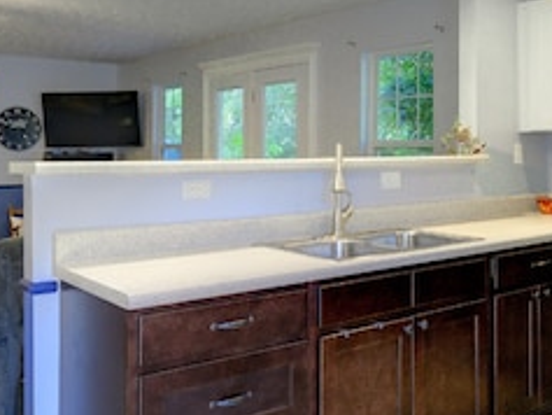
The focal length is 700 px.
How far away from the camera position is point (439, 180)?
11.5 feet

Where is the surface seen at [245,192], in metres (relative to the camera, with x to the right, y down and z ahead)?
(-0.11, -0.07, 2.82)

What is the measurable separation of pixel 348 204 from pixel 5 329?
1.48 meters

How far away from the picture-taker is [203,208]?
8.86ft

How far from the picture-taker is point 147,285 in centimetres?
202

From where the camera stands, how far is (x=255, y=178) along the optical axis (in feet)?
9.29

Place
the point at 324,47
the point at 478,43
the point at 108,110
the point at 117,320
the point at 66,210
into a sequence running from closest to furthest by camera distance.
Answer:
the point at 117,320, the point at 66,210, the point at 478,43, the point at 324,47, the point at 108,110

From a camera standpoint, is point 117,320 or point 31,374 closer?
point 117,320

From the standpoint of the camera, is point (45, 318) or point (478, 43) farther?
point (478, 43)

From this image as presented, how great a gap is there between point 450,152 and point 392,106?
1581 mm

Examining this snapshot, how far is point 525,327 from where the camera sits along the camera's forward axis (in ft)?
9.67

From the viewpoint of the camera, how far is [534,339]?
2.99 meters

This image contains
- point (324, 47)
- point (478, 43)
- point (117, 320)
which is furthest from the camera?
point (324, 47)

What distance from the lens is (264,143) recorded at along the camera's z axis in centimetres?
678

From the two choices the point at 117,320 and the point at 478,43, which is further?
the point at 478,43

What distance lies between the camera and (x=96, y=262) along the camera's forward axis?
2.43 m

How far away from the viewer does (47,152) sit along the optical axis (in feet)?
29.4

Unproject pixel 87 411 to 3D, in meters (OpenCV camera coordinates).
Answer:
(-0.55, 0.60, 2.23)

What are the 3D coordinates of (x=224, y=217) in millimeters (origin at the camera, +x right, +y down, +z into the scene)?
(-184, 34, 2755)

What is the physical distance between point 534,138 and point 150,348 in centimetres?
283

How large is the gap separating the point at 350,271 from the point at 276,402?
0.47 m

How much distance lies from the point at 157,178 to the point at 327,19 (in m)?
3.76

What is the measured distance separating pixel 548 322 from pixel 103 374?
194cm
